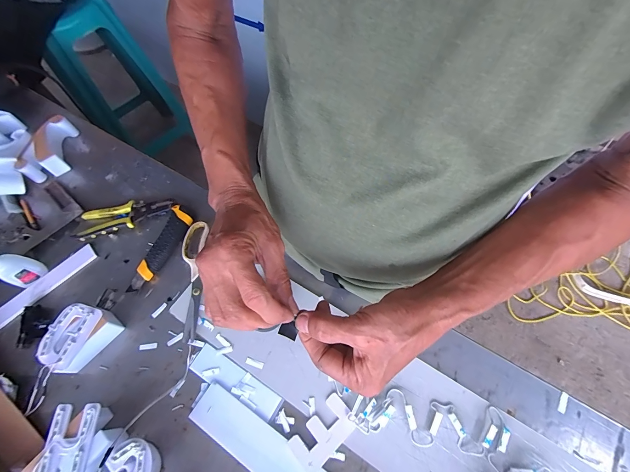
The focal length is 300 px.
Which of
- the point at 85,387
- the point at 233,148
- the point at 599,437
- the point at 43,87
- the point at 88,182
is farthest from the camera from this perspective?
the point at 43,87

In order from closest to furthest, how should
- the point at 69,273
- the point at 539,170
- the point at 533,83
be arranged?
1. the point at 533,83
2. the point at 539,170
3. the point at 69,273

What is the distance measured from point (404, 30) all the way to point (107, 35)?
61.90 inches

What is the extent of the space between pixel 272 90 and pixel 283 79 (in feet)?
0.045

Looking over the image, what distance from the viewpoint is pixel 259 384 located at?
40.5 cm

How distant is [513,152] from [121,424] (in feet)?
1.720

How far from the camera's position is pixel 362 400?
0.377m

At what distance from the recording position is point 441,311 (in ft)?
0.804

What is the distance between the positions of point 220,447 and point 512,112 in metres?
0.459

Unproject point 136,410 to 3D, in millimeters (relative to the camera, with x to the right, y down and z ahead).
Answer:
(-237, 233, 400)

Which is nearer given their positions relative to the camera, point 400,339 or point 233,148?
point 400,339

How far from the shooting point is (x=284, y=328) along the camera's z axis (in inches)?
10.74

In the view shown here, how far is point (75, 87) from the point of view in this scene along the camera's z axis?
1142 millimetres

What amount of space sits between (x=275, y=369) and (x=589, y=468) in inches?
15.27

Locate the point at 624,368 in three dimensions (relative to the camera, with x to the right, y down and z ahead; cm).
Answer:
(109.0, 46.7, 106.1)

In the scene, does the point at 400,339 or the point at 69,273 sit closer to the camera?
the point at 400,339

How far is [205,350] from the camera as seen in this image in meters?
0.429

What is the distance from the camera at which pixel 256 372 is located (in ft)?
1.347

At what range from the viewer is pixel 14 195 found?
1.809ft

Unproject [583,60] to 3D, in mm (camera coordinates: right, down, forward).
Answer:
(132, -86, 147)

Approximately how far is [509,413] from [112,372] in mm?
534

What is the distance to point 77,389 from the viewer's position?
42.0 cm

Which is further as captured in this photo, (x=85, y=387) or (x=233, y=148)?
(x=85, y=387)
